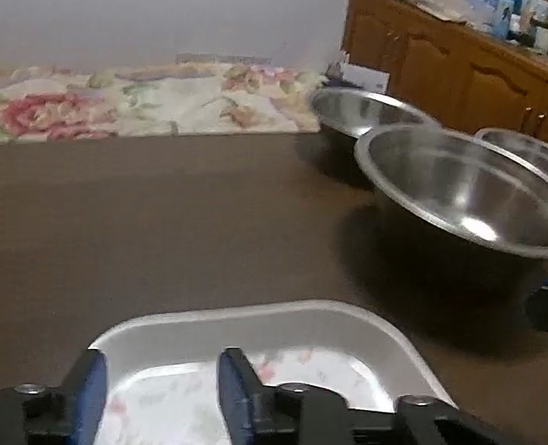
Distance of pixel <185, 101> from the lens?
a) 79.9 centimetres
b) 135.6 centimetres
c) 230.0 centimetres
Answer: b) 135.6 centimetres
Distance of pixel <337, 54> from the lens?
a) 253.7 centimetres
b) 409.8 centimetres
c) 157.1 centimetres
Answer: a) 253.7 centimetres
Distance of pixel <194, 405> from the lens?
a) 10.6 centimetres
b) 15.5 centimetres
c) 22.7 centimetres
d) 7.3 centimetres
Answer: c) 22.7 centimetres
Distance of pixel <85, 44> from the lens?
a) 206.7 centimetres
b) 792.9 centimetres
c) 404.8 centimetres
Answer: a) 206.7 centimetres
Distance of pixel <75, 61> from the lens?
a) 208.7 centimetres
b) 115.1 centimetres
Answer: a) 208.7 centimetres
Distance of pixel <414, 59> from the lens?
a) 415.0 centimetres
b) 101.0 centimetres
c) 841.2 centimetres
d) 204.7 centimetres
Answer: d) 204.7 centimetres
